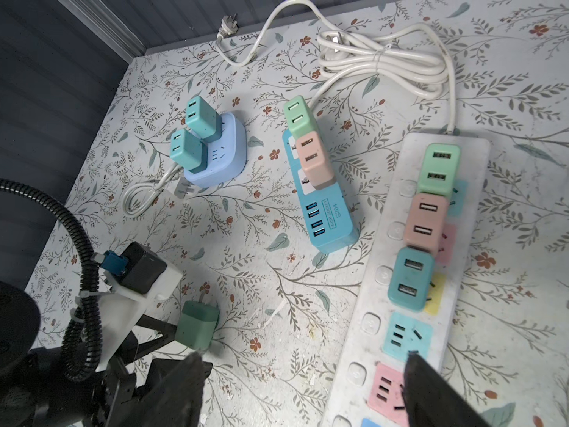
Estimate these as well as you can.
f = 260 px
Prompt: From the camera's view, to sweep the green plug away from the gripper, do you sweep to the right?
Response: no

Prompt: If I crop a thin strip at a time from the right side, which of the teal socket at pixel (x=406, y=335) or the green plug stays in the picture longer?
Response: the green plug

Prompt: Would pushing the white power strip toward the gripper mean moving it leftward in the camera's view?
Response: yes

